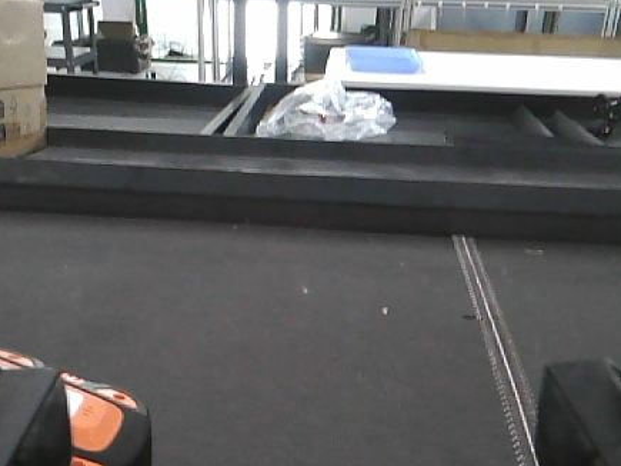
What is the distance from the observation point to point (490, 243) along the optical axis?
92.5cm

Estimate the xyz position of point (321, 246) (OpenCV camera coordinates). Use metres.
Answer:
(0.015, 0.017, 0.903)

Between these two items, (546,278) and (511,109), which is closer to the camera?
(546,278)

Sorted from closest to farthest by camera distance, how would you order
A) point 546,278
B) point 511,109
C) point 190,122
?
point 546,278 < point 190,122 < point 511,109

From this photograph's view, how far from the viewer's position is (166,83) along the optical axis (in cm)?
182.4

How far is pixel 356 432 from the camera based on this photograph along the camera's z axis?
58.4cm

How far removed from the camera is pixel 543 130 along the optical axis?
65.02 inches

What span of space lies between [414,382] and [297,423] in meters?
0.121

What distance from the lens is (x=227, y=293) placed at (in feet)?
2.568

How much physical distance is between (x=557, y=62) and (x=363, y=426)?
6.786 feet

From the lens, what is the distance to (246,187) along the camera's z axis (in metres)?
0.938

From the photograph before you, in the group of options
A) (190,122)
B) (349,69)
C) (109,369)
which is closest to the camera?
(109,369)

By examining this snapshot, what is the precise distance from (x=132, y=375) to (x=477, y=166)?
0.716 m

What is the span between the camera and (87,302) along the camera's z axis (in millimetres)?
757

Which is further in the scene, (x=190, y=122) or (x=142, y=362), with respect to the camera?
(x=190, y=122)

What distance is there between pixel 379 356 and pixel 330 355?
0.046m

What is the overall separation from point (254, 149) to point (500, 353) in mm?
607

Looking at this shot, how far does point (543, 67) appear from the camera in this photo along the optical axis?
2277 millimetres

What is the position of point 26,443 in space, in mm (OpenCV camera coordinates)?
(-37, 27, 93)

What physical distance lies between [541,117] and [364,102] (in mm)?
526

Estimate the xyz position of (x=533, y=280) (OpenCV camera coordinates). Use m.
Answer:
(0.259, 0.055, 0.835)

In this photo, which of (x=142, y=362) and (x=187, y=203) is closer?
(x=142, y=362)

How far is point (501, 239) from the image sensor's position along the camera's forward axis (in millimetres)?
935
